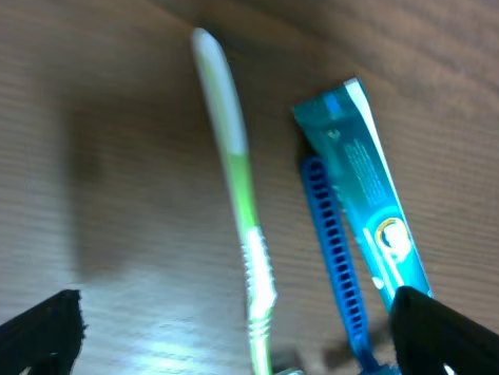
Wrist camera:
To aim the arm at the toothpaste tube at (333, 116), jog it five centimetres to the right and three centimetres up.
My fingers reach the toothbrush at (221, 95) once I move zero centimetres to the left, four centimetres up and seven centimetres forward.
